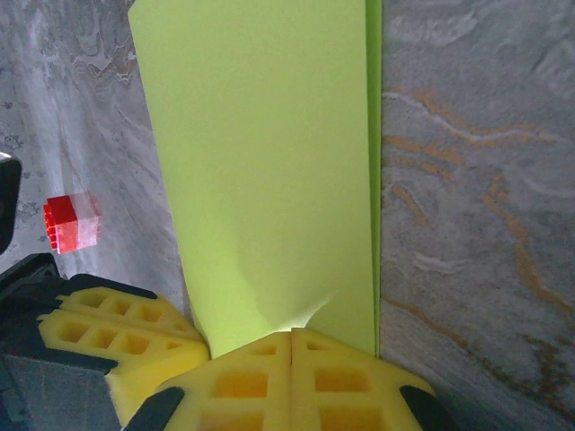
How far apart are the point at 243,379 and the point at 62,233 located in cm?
35.4

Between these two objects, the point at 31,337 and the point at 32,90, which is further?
the point at 32,90

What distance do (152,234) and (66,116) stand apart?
0.562 ft

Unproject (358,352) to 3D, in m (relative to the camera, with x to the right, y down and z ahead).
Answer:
(0.015, 0.030, 0.077)

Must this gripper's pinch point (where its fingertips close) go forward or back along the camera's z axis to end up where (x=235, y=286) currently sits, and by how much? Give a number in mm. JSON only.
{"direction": "forward", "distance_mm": 23}

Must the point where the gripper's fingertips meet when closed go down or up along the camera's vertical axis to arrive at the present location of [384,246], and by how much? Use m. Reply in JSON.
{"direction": "up", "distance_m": 0.030}

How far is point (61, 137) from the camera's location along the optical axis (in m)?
0.32

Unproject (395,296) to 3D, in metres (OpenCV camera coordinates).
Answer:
(0.021, 0.016, 0.067)

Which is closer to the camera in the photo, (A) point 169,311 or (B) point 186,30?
(B) point 186,30

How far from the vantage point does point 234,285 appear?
117mm

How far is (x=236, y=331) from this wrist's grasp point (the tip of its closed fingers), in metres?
0.04

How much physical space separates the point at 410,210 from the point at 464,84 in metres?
0.02

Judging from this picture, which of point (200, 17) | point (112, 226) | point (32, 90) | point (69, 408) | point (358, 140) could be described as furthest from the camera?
point (32, 90)

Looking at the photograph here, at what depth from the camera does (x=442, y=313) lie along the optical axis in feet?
0.20

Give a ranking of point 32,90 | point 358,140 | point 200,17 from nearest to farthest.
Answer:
point 358,140, point 200,17, point 32,90

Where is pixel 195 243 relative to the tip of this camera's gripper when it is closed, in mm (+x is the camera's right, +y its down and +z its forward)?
(-37, -25, 40)

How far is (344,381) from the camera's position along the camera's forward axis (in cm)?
7.2

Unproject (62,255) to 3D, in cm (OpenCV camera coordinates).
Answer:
(-36.2, 6.3, 55.6)

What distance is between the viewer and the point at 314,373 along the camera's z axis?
70mm

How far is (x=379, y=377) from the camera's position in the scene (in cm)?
6.7

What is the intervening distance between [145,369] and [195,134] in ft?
0.28

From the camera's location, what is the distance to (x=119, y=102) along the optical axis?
0.552ft

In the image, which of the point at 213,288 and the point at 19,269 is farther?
the point at 19,269

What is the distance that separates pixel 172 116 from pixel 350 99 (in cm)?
8.0

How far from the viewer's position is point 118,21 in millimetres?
145

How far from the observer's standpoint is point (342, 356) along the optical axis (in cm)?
7.5
